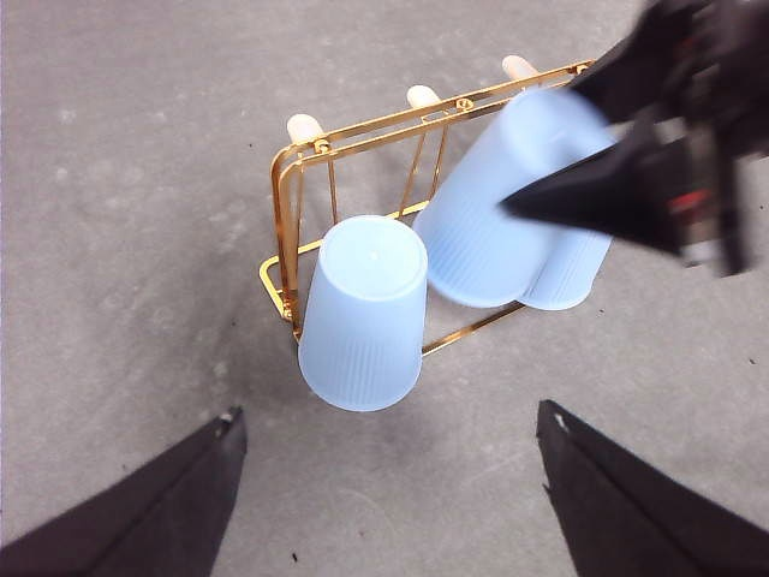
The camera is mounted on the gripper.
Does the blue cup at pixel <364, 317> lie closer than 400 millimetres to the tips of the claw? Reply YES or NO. YES
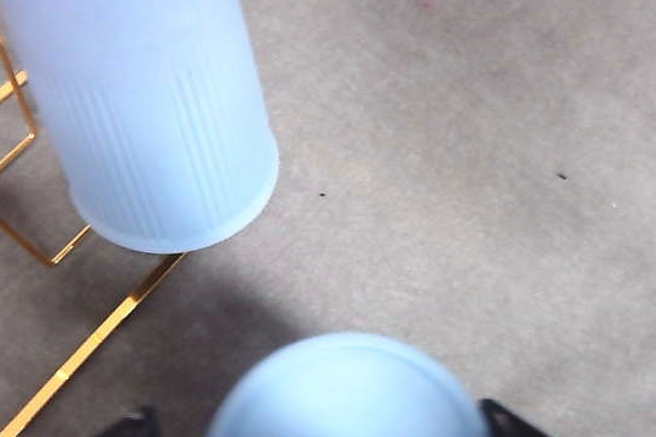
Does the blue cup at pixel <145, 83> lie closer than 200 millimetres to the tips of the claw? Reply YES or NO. YES
